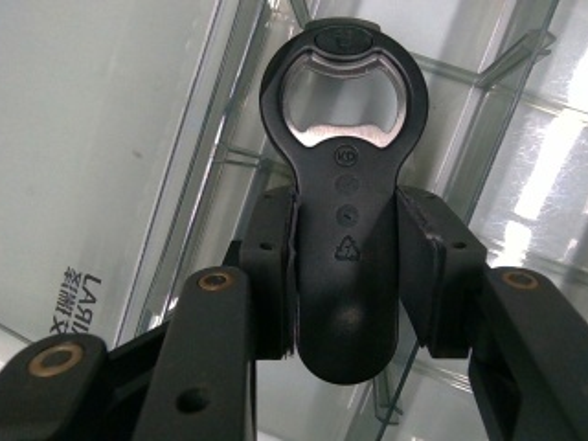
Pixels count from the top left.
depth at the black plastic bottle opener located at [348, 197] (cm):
9
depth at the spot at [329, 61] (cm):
10
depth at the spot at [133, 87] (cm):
14
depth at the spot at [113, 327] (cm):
16
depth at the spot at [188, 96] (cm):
14
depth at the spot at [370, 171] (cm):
9
